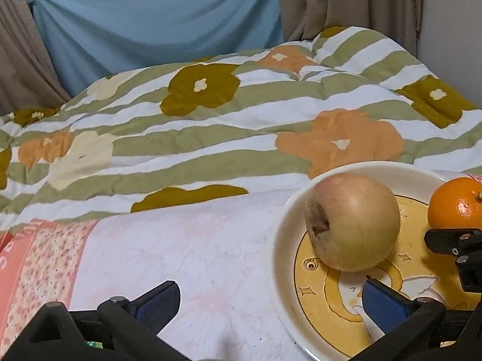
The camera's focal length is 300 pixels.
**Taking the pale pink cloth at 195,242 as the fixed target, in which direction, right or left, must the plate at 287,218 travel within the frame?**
left

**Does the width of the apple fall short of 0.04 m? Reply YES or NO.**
NO

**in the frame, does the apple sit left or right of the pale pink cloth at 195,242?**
right

